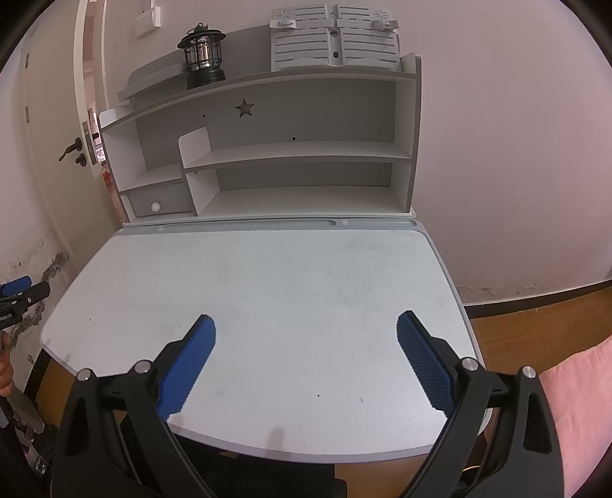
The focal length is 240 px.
In this image, the depth of pixel (303,300) is roughly thirty-one centimetres.
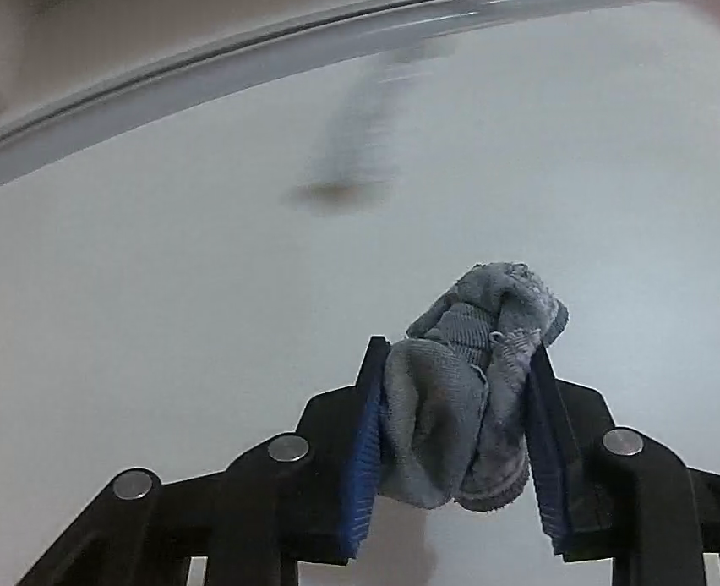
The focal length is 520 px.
In this image, the depth of pixel (460,357) is roughly ten centimetres.
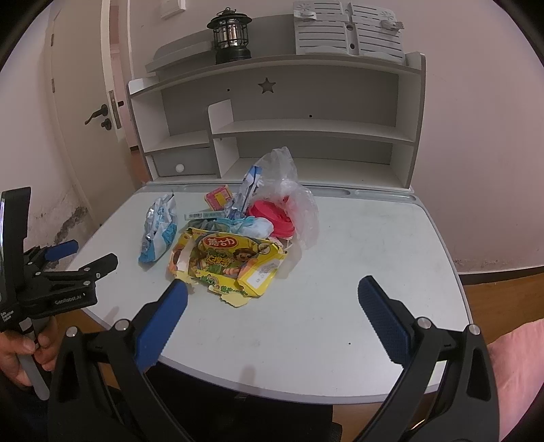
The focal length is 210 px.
In this image, the depth of pixel (336,55) is roughly thirty-two centimetres.
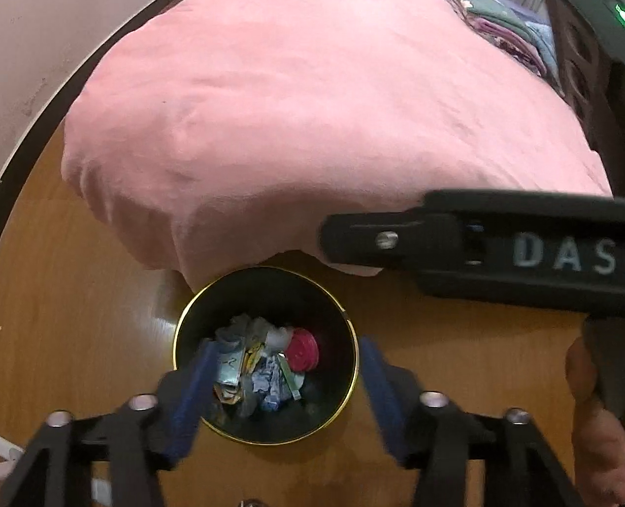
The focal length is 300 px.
In this image, the depth of pixel (116,55) is roughly thirty centimetres.
